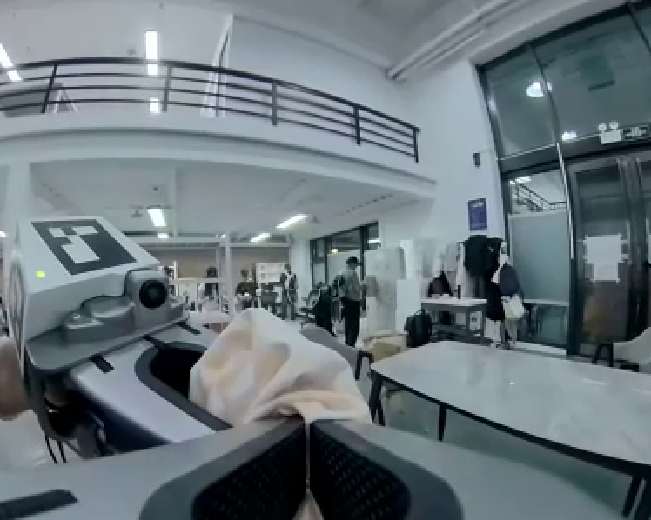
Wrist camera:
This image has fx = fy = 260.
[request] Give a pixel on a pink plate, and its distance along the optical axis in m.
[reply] not in frame
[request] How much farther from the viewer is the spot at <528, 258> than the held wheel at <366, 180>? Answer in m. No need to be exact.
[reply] no held wheel in this image
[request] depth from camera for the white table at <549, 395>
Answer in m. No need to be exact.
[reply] 0.6 m
